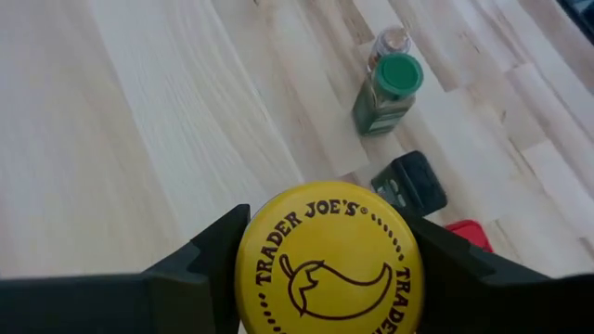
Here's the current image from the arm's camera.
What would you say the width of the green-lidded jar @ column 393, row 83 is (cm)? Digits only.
5.1
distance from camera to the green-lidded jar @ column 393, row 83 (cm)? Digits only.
27.3
